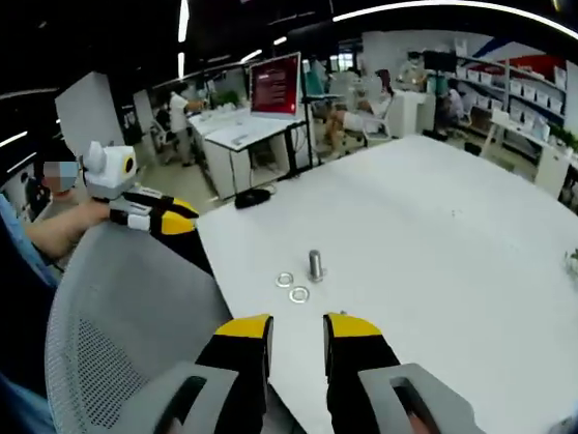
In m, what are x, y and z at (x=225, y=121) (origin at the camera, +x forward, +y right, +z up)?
(2.190, -0.700, 1.053)

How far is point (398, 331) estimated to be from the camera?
0.290 m

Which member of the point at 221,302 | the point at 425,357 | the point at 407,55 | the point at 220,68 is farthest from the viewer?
the point at 220,68

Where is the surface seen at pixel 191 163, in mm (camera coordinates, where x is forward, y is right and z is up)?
(3810, -1863, 1032)

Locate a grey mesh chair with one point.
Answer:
[118,333]

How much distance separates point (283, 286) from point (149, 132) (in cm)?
540.3

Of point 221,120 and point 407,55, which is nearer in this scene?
point 221,120

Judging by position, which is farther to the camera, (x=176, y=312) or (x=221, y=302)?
(x=221, y=302)

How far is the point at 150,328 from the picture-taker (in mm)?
212

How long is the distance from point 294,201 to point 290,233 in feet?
0.464

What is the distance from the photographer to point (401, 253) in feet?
1.384

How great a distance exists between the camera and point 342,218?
1.799 feet

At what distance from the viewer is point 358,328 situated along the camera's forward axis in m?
0.088

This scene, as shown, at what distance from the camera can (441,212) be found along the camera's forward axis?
0.500 meters

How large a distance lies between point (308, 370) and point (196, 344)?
168 mm

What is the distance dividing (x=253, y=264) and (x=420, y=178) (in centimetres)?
61.1

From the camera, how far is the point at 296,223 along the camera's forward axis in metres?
0.560

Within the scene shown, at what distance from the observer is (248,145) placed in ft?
2.104
